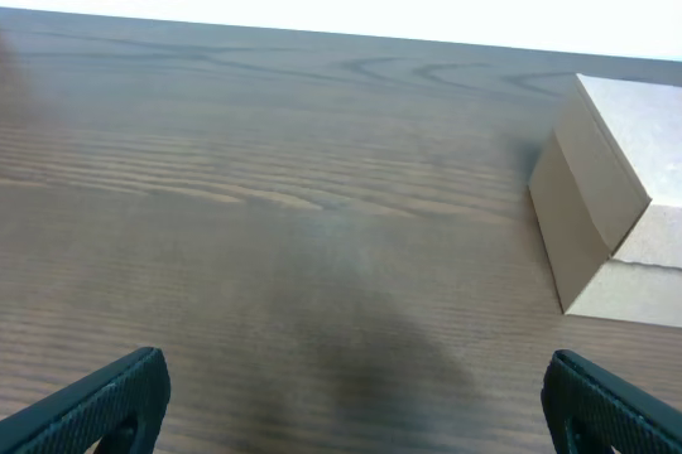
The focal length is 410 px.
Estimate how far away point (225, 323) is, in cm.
24.9
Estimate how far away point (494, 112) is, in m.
0.44
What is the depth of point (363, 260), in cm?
28.8
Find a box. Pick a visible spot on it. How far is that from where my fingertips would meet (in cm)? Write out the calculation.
Where the fingertips would meet: pixel (349, 372), depth ≈ 9.5 cm
Box: pixel (643, 178), depth ≈ 20.2 cm
Forward = object depth - fingertip depth = 20.2 - 9.5 = 10.7 cm
Right of the fingertips ≈ 14.5 cm
Down from the fingertips ≈ -5.8 cm
Distance = sqrt(forward^2 + right^2 + down^2) = sqrt(10.7^2 + 14.5^2 + (-5.8)^2) = 18.9 cm
